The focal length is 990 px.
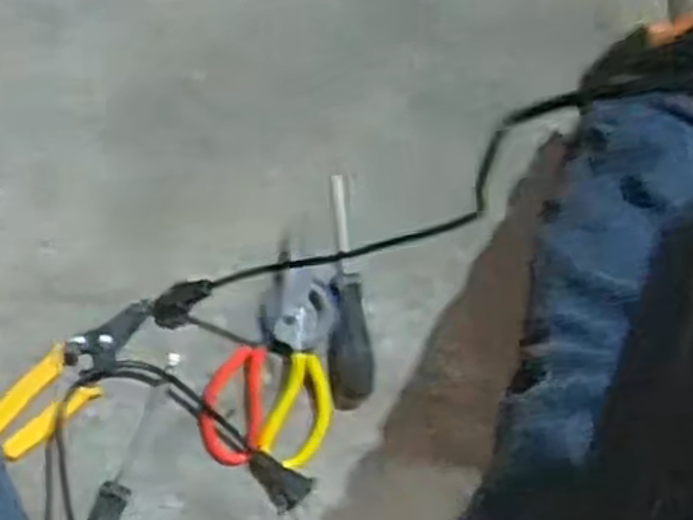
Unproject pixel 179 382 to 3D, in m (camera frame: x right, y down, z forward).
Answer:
(-0.138, 0.101, 0.801)

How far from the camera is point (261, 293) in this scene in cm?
82.2

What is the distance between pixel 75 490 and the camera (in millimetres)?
770

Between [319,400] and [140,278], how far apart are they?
0.18 m

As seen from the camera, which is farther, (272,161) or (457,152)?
(457,152)

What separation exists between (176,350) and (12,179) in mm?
203

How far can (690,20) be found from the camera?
2.747ft

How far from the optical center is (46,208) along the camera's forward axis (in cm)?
81.6

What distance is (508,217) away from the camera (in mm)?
913

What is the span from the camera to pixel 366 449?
0.85 m

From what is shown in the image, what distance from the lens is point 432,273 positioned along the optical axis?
0.92 m

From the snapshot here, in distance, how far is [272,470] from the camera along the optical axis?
2.704ft

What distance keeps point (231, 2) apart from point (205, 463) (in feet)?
1.25

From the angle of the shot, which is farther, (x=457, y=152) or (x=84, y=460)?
(x=457, y=152)

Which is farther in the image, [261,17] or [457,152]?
[457,152]

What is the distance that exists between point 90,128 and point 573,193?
1.266 ft

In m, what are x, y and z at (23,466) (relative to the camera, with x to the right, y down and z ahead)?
(-0.263, 0.169, 0.770)

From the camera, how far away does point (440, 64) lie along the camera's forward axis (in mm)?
900

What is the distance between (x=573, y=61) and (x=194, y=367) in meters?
0.42

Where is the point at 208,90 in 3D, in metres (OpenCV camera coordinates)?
(-0.116, -0.141, 0.815)

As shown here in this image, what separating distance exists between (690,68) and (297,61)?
0.30m
